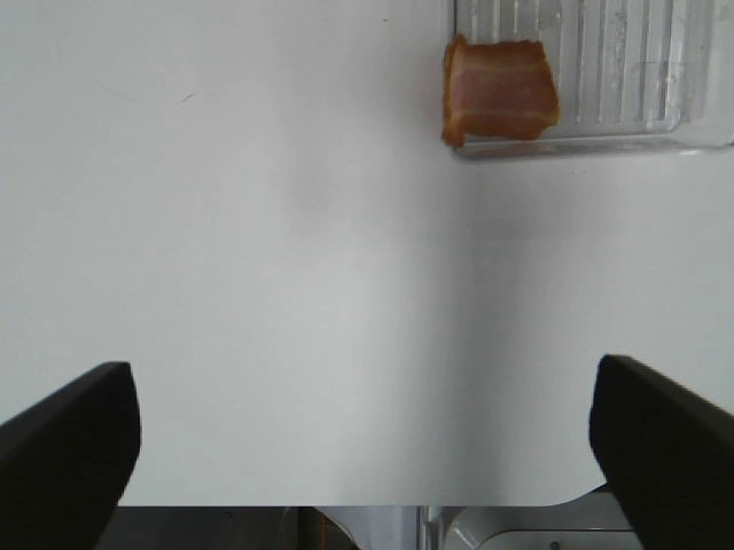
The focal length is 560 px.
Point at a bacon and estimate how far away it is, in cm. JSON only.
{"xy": [500, 94], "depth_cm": 29.7}
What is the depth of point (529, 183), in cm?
31.3
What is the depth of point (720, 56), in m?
0.298
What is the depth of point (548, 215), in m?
0.316
